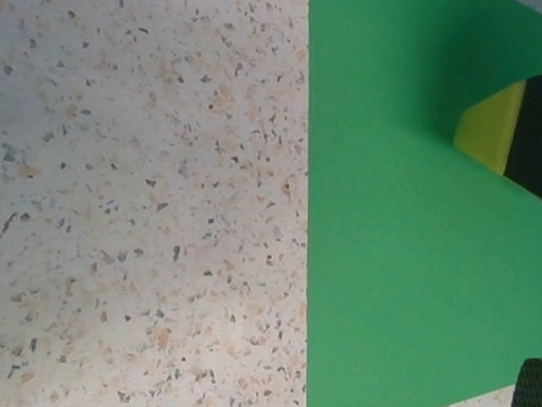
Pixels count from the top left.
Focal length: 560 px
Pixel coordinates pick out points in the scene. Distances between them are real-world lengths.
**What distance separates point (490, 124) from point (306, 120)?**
My estimate is 7.3 cm.

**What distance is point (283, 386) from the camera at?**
Estimated at 18.9 cm.

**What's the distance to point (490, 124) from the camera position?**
21.7 cm or so.

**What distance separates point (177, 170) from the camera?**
It's about 16.5 cm away.

